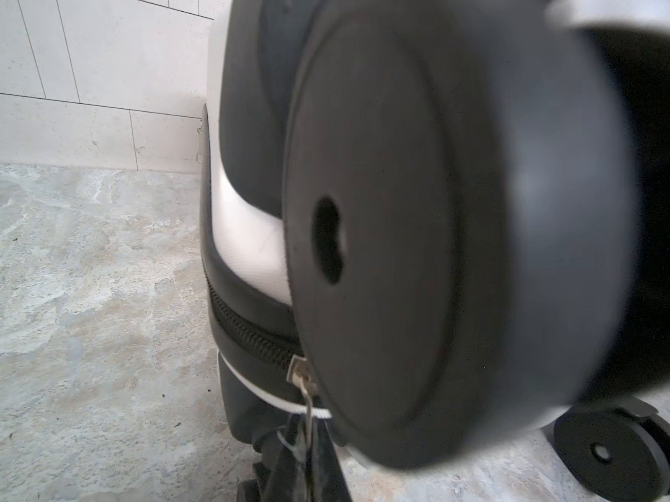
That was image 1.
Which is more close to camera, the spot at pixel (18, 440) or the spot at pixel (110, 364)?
the spot at pixel (18, 440)
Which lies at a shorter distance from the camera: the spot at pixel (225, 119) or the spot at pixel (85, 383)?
the spot at pixel (225, 119)
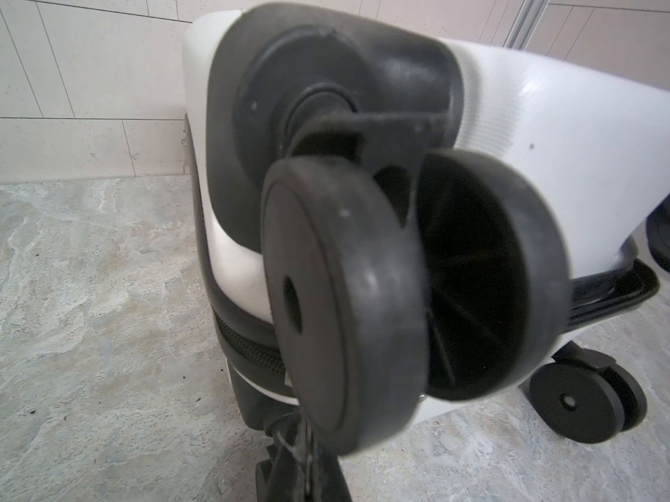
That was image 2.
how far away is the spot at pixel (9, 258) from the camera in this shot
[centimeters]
25.7 centimeters
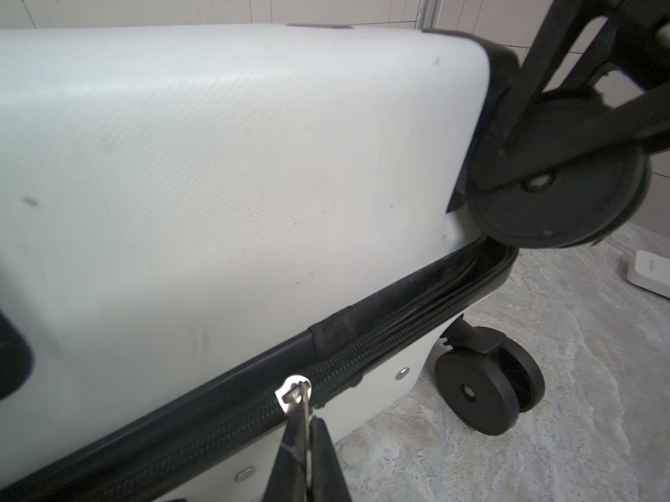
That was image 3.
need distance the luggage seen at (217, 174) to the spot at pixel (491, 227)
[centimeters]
12.4 centimeters
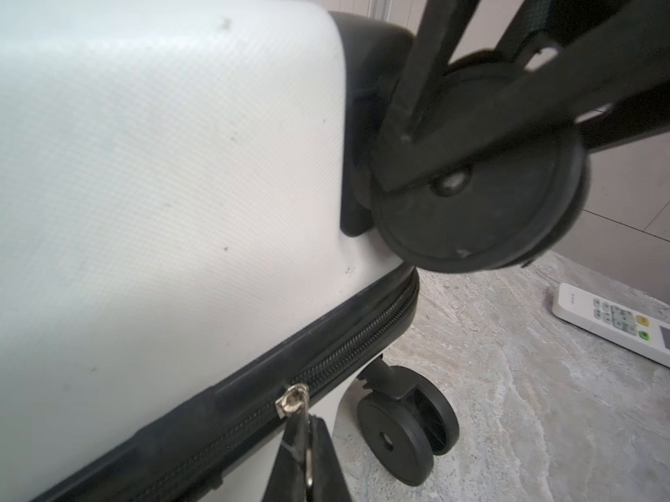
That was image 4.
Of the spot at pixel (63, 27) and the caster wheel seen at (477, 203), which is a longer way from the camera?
the caster wheel seen at (477, 203)
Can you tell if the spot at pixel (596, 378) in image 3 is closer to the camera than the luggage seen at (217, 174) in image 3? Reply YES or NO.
NO
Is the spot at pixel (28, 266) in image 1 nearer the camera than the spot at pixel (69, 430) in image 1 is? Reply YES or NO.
NO
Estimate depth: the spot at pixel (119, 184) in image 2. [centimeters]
39.6 centimeters
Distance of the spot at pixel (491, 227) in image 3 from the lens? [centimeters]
13.9 centimeters
